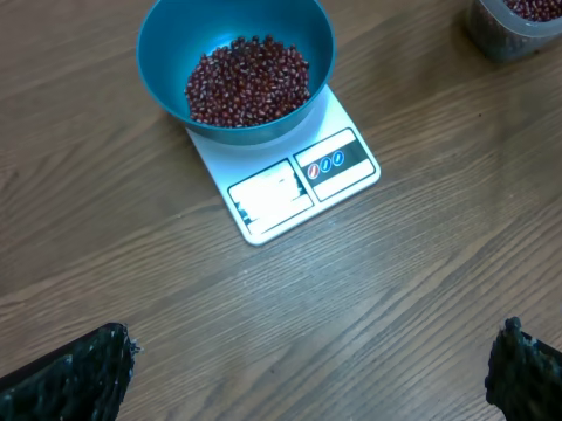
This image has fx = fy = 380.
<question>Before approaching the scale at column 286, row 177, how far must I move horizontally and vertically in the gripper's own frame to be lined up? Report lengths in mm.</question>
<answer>31 mm to the left and 63 mm down</answer>
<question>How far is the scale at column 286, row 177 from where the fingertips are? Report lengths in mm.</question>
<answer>289 mm</answer>
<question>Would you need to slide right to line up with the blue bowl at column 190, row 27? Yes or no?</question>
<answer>No</answer>
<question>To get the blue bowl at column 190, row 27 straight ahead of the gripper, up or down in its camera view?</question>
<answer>Up</answer>
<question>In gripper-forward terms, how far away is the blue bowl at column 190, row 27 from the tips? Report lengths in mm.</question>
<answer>333 mm</answer>
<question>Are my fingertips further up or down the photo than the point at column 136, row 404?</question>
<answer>Up</answer>
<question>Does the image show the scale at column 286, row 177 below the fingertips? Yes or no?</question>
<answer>No</answer>
